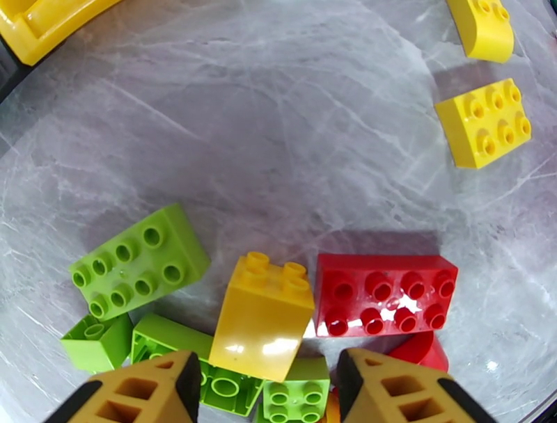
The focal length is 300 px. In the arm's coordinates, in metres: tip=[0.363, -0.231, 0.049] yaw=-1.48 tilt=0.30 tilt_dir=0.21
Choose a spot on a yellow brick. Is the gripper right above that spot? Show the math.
Yellow brick: pixel (262, 316)
Spot straight below the gripper: (277, 343)
Gap right in the image ≈ -0.006 m
Gap up in the image ≈ 0.012 m
Image right, in the arm's axes = (cos(yaw), sin(yaw)) = (cos(-1.48), sin(-1.48)) = (0.091, -0.996)
Image up, in the arm's axes = (-sin(yaw), cos(yaw)) = (0.996, 0.091)
Move = gap right × image right + gap up × image up = -0.006 × (0.091, -0.996) + 0.012 × (0.996, 0.091) = (0.011, 0.007) m
New position = tip + move = (0.363, -0.231) + (0.011, 0.007) = (0.374, -0.224) m
Length of the move = √(0.011² + 0.007²) = 0.013 m
Lined up (within 0.02 m)? 0.013 < 0.02, so yes
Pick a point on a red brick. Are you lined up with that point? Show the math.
Red brick: pixel (386, 292)
Spot straight below the gripper: (277, 343)
Gap right in the image ≈ 0.043 m
Gap up in the image ≈ 0.015 m
Image right, in the arm's axes = (cos(yaw), sin(yaw)) = (cos(-1.48), sin(-1.48)) = (0.091, -0.996)
Image up, in the arm's axes = (-sin(yaw), cos(yaw)) = (0.996, 0.091)
Move = gap right × image right + gap up × image up = 0.043 × (0.091, -0.996) + 0.015 × (0.996, 0.091) = (0.019, -0.041) m
New position = tip + move = (0.363, -0.231) + (0.019, -0.041) = (0.382, -0.272) m
Length of the move = √(0.019² + (-0.041)²) = 0.045 m
Lined up (within 0.02 m)? 0.045 ≥ 0.02, so no
